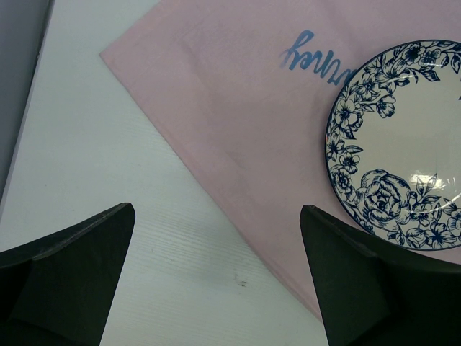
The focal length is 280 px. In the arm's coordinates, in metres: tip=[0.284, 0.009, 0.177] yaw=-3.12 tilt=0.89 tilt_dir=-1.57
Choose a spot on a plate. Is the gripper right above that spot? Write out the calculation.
Plate: pixel (392, 140)
Where the gripper would land: (219, 194)
Offset right in the image ≈ 0.186 m
Offset up in the image ≈ 0.059 m
Image right, in the arm's axes = (cos(yaw), sin(yaw)) = (cos(-3.12), sin(-3.12)) = (-1.000, -0.022)
Image up, in the arm's axes = (-sin(yaw), cos(yaw)) = (0.022, -1.000)
Move = offset right × image right + offset up × image up = 0.186 × (-1.000, -0.022) + 0.059 × (0.022, -1.000) = (-0.185, -0.063) m
New position = tip + move = (0.284, 0.009) + (-0.185, -0.063) = (0.099, -0.054) m
Distance to move = √((-0.185)² + (-0.063)²) = 0.195 m
Lined up (within 0.02 m)? 0.195 ≥ 0.02, so no
